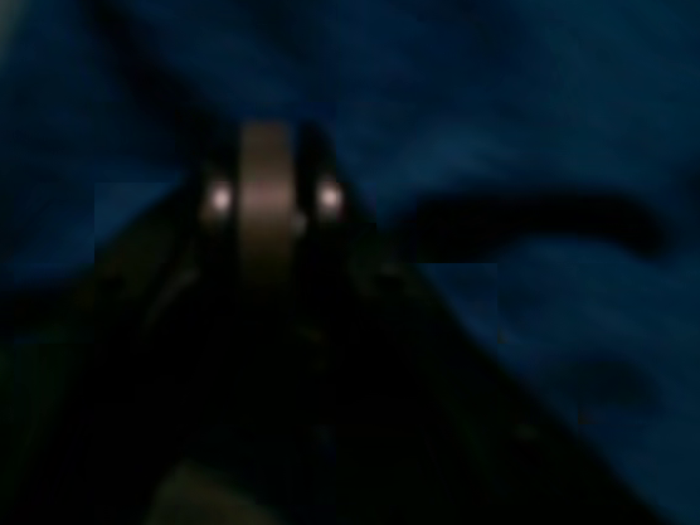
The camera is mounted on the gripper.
<question>Tell me: pixel (359, 265) or pixel (246, 0), which is nearer the camera? Tell me briefly.</question>
<answer>Pixel (359, 265) is closer to the camera.</answer>
<question>How far back from the lens is pixel (451, 108)? Tell me briefly.</question>
<answer>The depth is 138 millimetres.</answer>
<question>Taking depth into account, what's the distance between pixel (486, 5) and pixel (9, 257)? Tell me briefly.</question>
<answer>Straight line: 111 millimetres.</answer>
<question>What depth does the camera see pixel (440, 202) at? Tell me briefly.</question>
<answer>Estimated at 138 millimetres.</answer>
